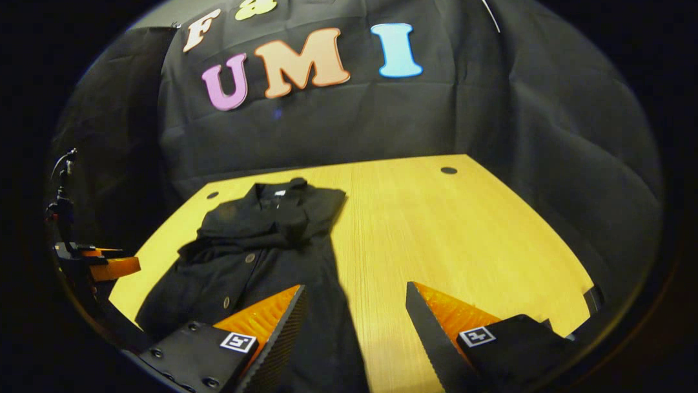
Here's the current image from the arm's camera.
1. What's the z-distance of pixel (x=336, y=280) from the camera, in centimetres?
Roughly 28.9 cm.
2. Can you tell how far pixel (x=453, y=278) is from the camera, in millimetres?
Roughly 263 mm.
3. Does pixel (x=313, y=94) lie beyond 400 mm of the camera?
Yes.
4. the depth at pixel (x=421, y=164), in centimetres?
Roughly 68.8 cm.
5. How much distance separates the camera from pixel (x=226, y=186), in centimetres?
Roughly 76.5 cm.
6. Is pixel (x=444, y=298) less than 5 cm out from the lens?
No.
